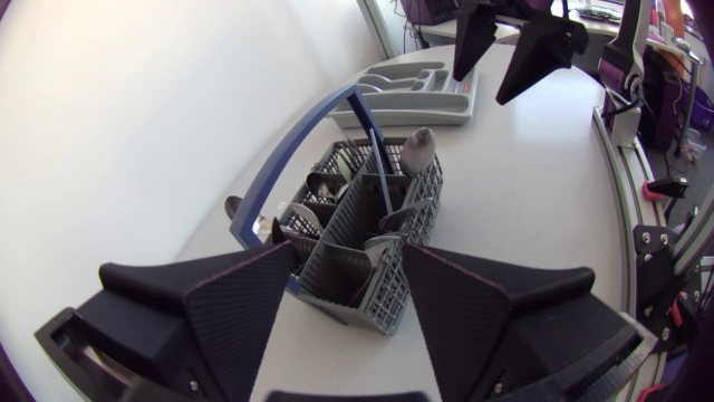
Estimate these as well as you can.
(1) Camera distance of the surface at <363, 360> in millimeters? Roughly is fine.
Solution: ~246 millimetres
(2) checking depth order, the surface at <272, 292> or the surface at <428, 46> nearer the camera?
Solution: the surface at <272, 292>
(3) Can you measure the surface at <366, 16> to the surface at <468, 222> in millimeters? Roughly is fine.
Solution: ~885 millimetres
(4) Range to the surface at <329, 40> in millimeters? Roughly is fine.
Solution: ~993 millimetres
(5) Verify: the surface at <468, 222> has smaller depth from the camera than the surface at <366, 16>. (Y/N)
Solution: Y
